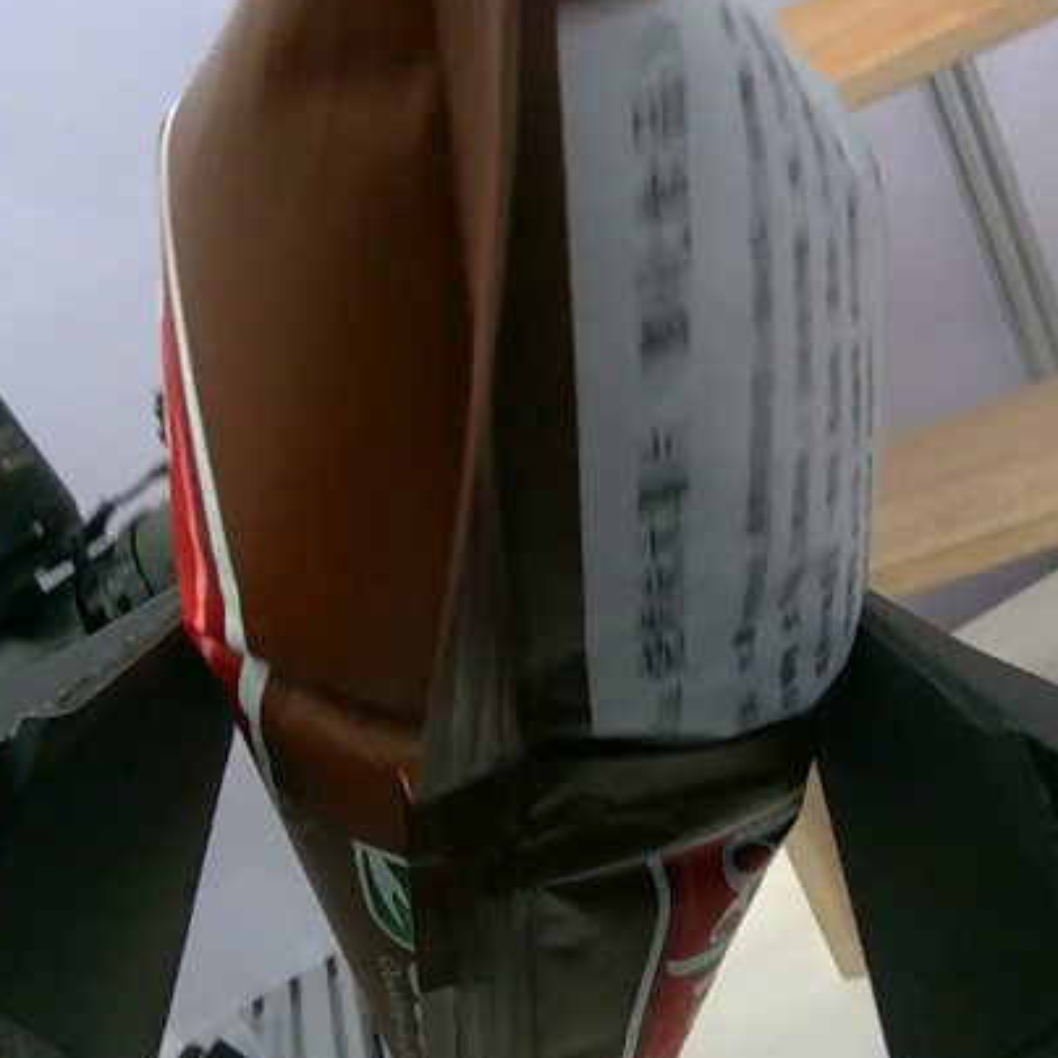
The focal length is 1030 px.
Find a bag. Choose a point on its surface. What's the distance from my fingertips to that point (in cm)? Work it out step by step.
Where the fingertips would meet: at (513, 593), depth ≈ 14.9 cm
Bag: at (525, 218), depth ≈ 8.3 cm
Ahead = object depth - fingertip depth = 8.3 - 14.9 = -6.6 cm
Right of the fingertips ≈ 0.2 cm
Down from the fingertips ≈ -3.9 cm
Distance = √(ahead² + right² + down²) = √((-6.6)² + 0.2² + (-3.9)²) = 7.7 cm
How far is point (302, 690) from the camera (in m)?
0.106
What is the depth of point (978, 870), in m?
0.090
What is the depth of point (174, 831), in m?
0.120
